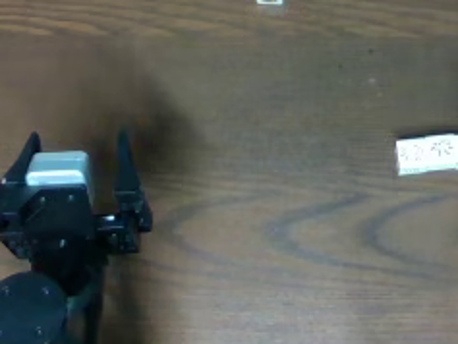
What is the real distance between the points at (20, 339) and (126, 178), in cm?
16.5
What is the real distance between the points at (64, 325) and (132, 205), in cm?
14.1
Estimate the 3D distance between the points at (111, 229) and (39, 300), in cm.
10.3
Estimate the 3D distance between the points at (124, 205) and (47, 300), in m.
0.135
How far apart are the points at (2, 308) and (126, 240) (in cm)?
13.7
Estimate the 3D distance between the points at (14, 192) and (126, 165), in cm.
8.9
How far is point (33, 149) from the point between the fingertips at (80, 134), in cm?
4.0
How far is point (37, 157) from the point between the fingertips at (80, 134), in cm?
4.0
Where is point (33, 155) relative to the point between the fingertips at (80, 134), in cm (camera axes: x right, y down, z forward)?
-3.7, 1.8, -0.8
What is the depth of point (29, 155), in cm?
73.4
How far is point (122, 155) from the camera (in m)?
0.735
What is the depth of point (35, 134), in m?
0.750
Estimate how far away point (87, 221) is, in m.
0.699
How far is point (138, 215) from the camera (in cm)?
72.4
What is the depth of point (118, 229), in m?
0.691
